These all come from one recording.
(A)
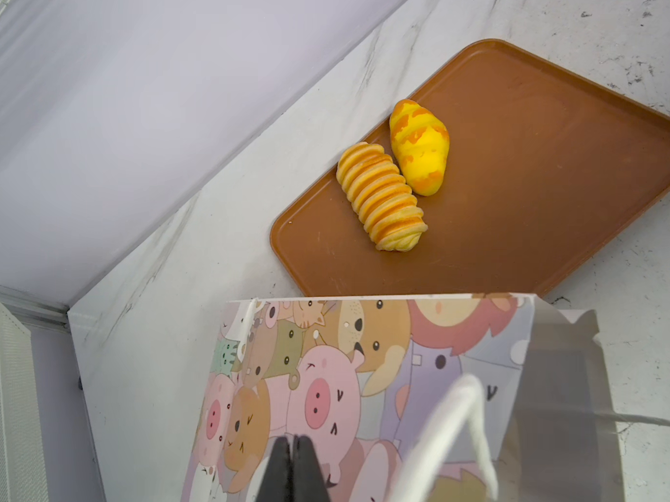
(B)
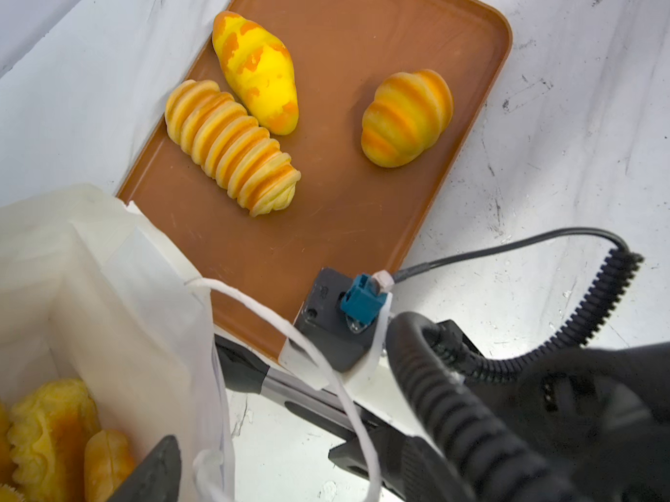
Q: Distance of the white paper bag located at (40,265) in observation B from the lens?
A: ~19.2 cm
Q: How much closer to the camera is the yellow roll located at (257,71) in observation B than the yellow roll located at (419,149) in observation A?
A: 7.7 cm
